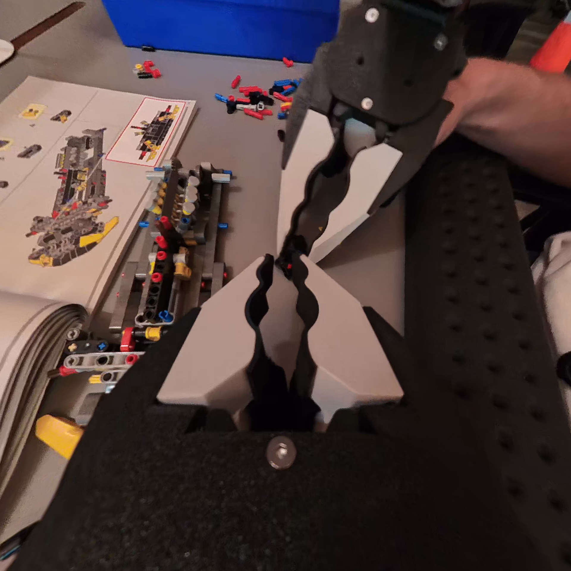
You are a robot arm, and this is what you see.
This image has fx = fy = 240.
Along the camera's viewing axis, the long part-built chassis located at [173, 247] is 16.8 cm out.
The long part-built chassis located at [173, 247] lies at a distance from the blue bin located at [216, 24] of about 33.0 cm.
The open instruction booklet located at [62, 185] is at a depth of 21.3 cm.
